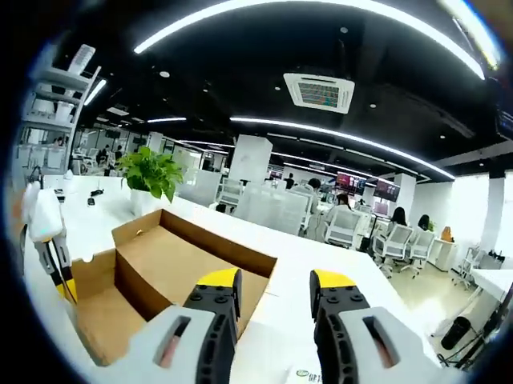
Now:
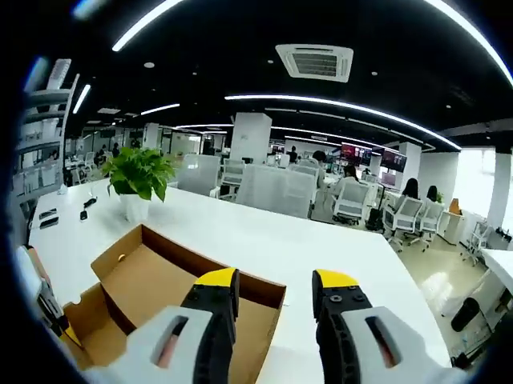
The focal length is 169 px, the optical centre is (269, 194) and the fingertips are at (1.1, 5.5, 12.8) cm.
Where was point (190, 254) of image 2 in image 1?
[206, 234]
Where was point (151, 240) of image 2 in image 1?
[170, 222]
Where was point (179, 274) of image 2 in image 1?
[193, 252]
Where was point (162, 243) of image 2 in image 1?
[180, 224]
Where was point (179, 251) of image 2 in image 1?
[196, 231]
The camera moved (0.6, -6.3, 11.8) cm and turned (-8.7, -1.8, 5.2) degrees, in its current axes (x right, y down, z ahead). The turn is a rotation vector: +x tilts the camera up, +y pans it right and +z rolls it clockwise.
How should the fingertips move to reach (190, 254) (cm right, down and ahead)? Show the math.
Same point in image 1: (206, 234)
Lens distortion: too large to triangulate
Estimated depth ~ 23.0 cm
Right of the camera ~ -12.4 cm
Down from the camera ~ 9.3 cm
From the fingertips = (right, down, depth) - fingertips = (-12.4, 9.3, 23.0) - (1.1, 5.5, 12.8) = (-13.5, 3.8, 10.2) cm
Is that point where the fingertips would close? no
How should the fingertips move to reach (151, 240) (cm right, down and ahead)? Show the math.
Same point in image 1: (170, 222)
Lens distortion: too large to triangulate
Estimated depth ~ 25.2 cm
Right of the camera ~ -22.2 cm
Down from the camera ~ 8.6 cm
From the fingertips = (right, down, depth) - fingertips = (-22.2, 8.6, 25.2) - (1.1, 5.5, 12.8) = (-23.3, 3.1, 12.4) cm
Is that point where the fingertips would close? no
